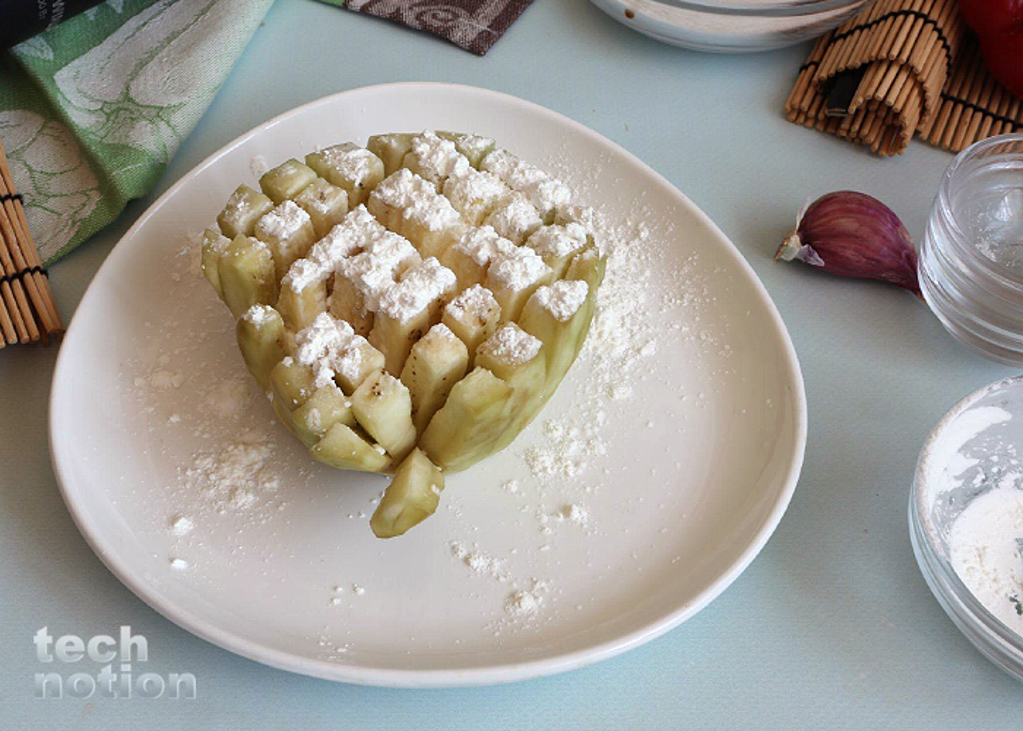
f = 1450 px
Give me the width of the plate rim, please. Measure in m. 0.210
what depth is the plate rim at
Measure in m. 0.407
